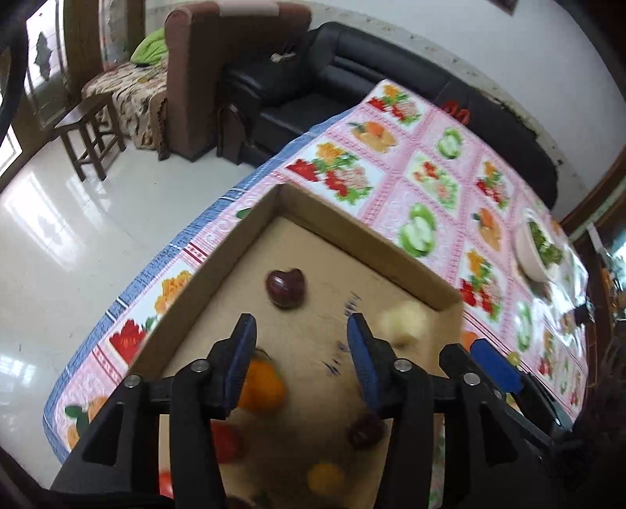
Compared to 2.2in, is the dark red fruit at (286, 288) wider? no
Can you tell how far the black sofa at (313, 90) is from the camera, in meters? Around 1.163m.
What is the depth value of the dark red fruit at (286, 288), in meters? 0.165m or so.
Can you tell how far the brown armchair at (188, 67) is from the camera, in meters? I'd say 0.723m.
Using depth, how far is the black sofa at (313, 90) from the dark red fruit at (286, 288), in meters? Looks like 1.406m.
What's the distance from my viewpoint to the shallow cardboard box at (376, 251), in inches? 7.9in.
